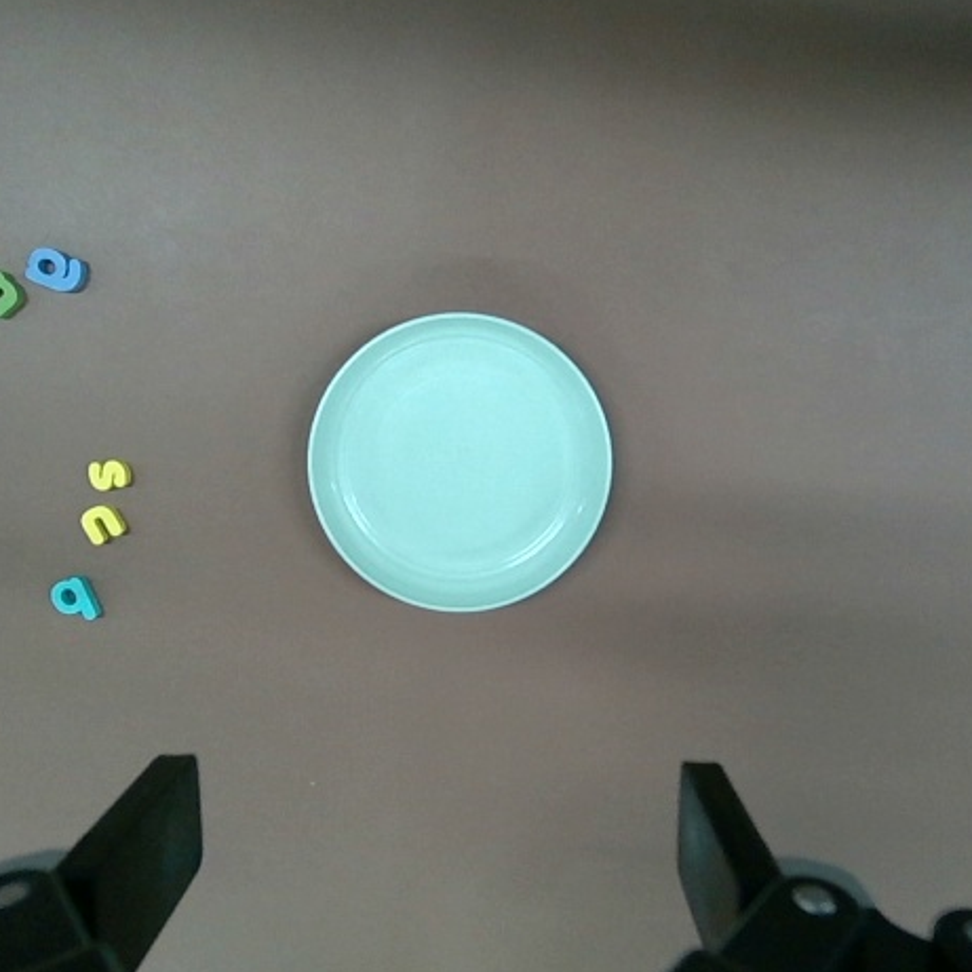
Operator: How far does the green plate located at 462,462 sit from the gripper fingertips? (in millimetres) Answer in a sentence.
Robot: The distance from the fingertips to the green plate is 398mm.
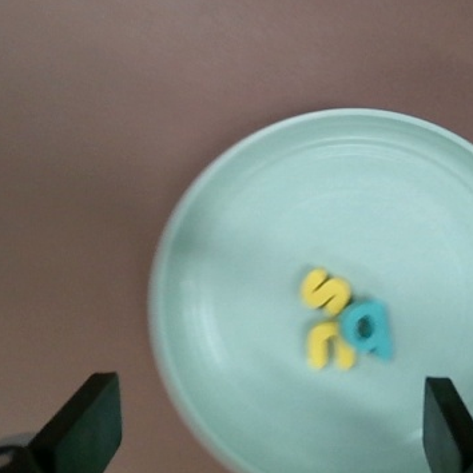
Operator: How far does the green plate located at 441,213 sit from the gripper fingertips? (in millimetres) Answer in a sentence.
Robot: The distance from the fingertips to the green plate located at 441,213 is 130mm.
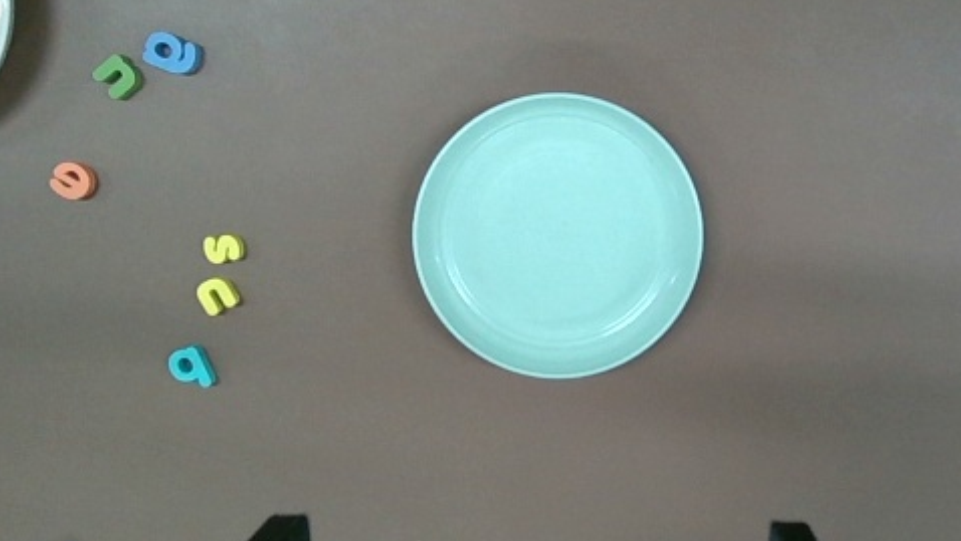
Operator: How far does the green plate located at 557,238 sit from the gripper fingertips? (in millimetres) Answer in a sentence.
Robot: The distance from the fingertips to the green plate is 398mm.
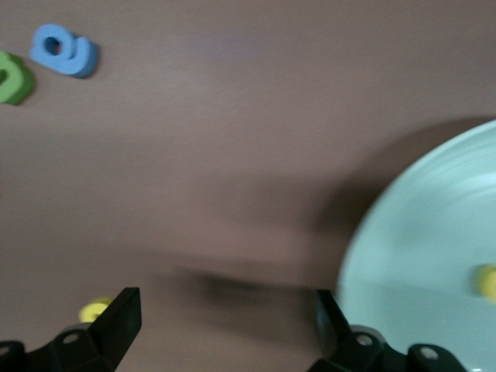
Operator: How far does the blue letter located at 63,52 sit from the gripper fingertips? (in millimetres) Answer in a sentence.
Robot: The distance from the fingertips to the blue letter located at 63,52 is 167mm.
